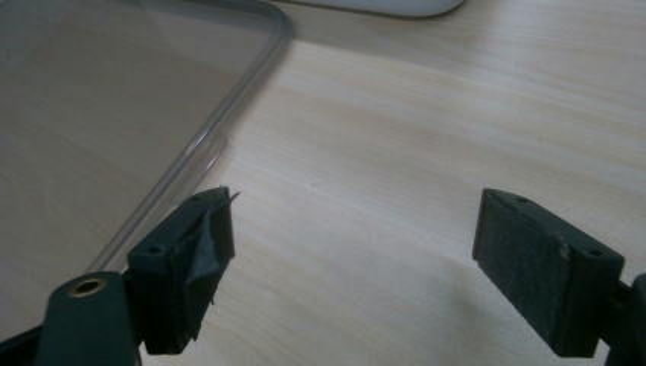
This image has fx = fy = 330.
hey which is further back, the point at [299, 194] or the point at [599, 284]
=> the point at [299, 194]
hey which is further back, the point at [79, 162] or the point at [302, 240]
=> the point at [79, 162]
hey which is further back, the point at [476, 104] or the point at [409, 237]
=> the point at [476, 104]
What depth would a depth sensor at the camera report for the point at [442, 139] in cm? Write numbers in words.
=> sixteen centimetres
